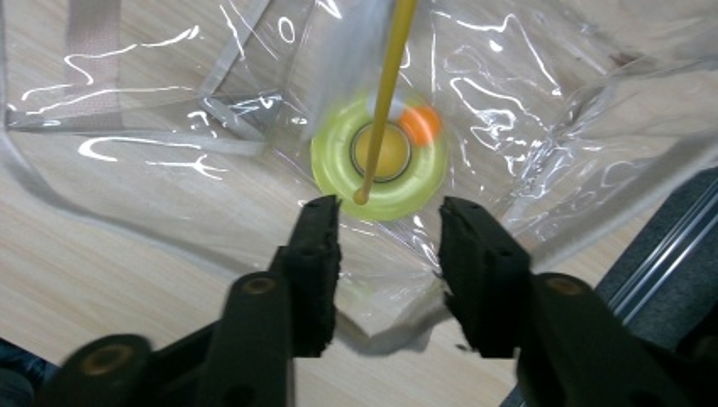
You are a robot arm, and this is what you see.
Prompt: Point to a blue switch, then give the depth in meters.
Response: I don't see a blue switch.

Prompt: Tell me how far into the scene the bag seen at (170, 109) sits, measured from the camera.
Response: 0.271 m.

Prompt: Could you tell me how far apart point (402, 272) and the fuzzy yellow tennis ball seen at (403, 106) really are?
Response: No fuzzy yellow tennis ball in view, so I can't say.

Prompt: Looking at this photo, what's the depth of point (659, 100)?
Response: 0.279 m.

